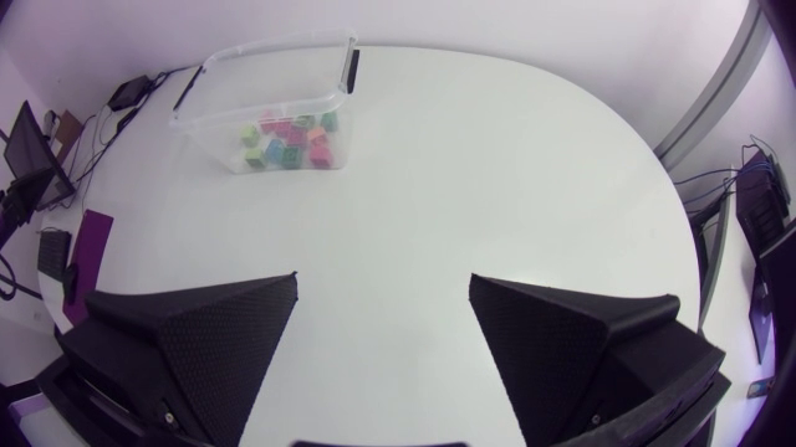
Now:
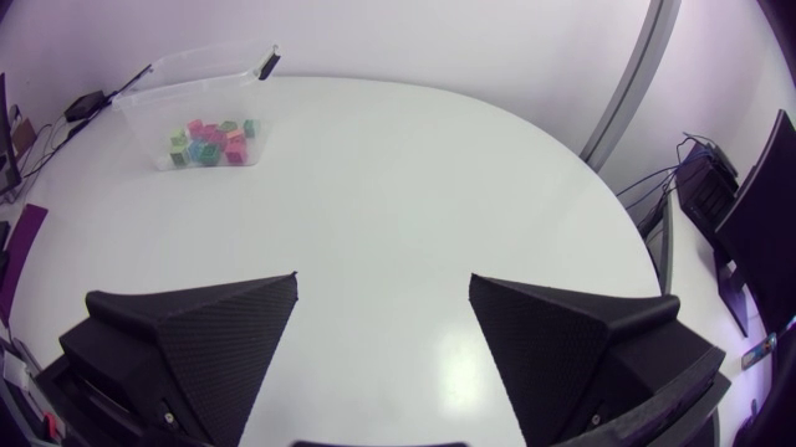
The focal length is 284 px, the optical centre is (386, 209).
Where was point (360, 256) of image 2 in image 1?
[456, 274]
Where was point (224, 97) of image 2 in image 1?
[307, 117]
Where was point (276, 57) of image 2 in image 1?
[356, 52]
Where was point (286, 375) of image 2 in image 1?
[391, 383]
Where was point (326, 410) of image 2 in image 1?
[421, 409]
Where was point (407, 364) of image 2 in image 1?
[488, 372]
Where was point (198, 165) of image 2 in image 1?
[278, 168]
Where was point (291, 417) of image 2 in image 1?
[393, 415]
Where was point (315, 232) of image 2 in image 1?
[414, 249]
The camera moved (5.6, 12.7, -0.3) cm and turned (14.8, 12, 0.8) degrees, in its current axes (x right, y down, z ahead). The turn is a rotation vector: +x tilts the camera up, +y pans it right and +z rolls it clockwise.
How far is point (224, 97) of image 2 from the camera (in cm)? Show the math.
Same point in image 1: (307, 117)
Lens distortion: too large to triangulate
Estimated depth ≈ 32.2 cm
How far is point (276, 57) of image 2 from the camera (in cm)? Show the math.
Same point in image 1: (356, 52)
Lens distortion: too large to triangulate
Estimated depth ≈ 39.7 cm
